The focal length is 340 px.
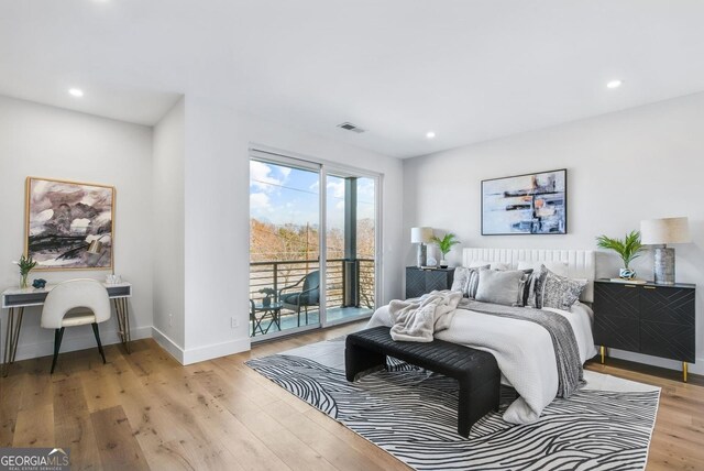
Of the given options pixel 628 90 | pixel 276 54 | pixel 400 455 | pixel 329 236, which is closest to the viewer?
pixel 400 455

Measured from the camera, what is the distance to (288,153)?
425cm

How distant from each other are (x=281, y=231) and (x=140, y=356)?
6.60 feet

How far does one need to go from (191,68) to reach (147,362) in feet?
9.20

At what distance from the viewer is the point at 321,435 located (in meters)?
2.17

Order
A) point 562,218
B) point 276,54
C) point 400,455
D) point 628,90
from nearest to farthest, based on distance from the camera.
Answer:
point 400,455 → point 276,54 → point 628,90 → point 562,218

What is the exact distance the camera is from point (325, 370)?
3199 millimetres

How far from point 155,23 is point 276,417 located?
2.78 m

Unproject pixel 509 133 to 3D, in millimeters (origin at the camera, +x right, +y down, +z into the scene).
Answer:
(2049, -1321, 4430)

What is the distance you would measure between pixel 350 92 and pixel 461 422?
2.88 meters

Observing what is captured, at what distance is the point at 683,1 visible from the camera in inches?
79.8

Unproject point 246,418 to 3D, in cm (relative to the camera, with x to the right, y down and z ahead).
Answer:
(-73, 127, 237)

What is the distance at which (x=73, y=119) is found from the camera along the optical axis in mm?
3764

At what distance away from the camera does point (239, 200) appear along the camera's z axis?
377cm

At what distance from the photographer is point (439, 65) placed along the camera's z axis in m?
2.77

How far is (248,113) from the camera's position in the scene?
12.5 feet

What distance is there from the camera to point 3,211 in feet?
11.1

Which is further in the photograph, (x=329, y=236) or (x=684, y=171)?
(x=329, y=236)

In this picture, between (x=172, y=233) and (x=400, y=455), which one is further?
(x=172, y=233)

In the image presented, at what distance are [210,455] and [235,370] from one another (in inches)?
51.1

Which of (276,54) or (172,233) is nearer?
(276,54)

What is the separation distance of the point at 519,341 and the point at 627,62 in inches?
93.0

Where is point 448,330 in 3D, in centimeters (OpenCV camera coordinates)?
(77, 76, 272)
